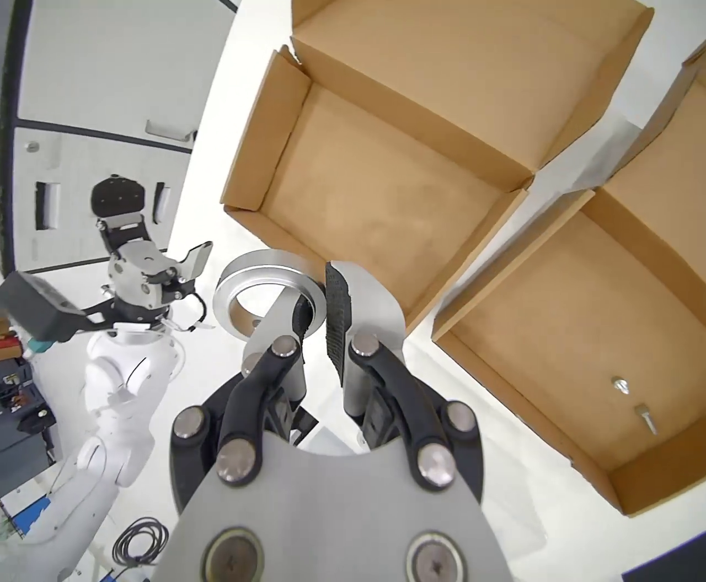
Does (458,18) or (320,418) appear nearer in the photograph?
(458,18)

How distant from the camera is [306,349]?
47.0 centimetres

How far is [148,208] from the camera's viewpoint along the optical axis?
2.461 ft

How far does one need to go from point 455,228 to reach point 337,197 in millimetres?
167

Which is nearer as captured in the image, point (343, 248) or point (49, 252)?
point (343, 248)

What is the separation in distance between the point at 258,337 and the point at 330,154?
0.336 m

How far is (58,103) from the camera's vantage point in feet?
1.454

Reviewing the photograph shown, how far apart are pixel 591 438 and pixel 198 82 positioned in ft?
3.324

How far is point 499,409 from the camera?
1.169ft

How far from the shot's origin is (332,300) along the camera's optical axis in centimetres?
11.9

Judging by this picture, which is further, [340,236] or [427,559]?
[340,236]

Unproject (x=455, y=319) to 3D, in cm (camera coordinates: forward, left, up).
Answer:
(28.7, -12.5, -4.3)

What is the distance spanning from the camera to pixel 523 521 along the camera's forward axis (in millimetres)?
296

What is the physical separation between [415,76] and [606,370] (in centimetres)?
39.9

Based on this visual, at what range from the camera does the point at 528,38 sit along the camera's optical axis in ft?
0.786

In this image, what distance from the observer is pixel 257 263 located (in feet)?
0.360

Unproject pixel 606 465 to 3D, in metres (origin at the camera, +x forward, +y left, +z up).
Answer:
(0.310, -0.354, -0.246)

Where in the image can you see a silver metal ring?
(265,292)
